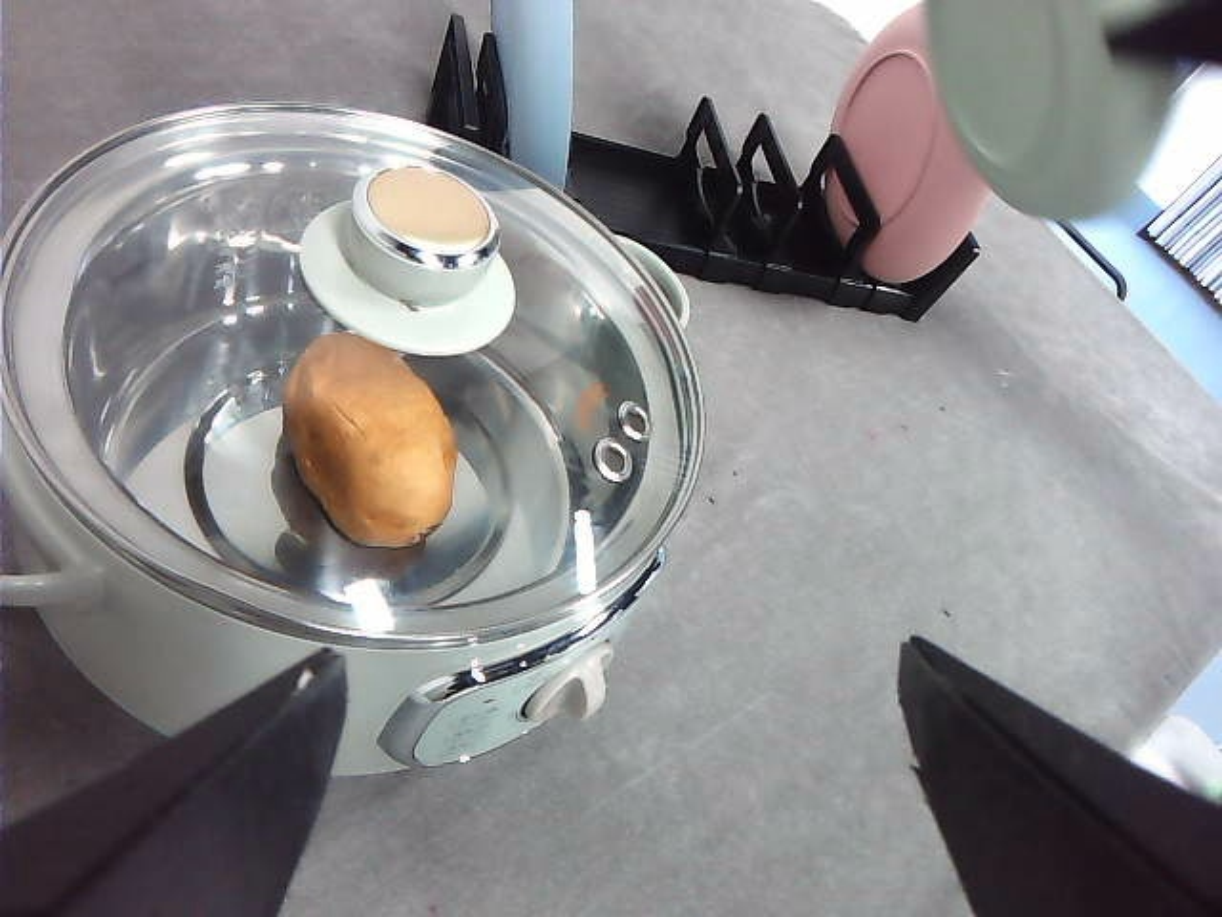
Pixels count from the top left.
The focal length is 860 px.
Any idea how wide the potato is?
A) 4.2 cm
B) 1.9 cm
C) 2.8 cm
D) 6.2 cm
-> D
How far away does the potato sit from the point where this was shot?
A) 11.8 cm
B) 33.1 cm
C) 16.6 cm
D) 23.4 cm
-> B
Find the depth of the lid at <163, 314>.
A) 13.8 cm
B) 34.1 cm
C) 53.6 cm
D) 21.7 cm
-> B
Compute the norm of the vector from the potato at <367, 428> to the lid at <163, 314>.
A) 20.3 cm
B) 9.4 cm
C) 6.4 cm
D) 13.8 cm
-> B
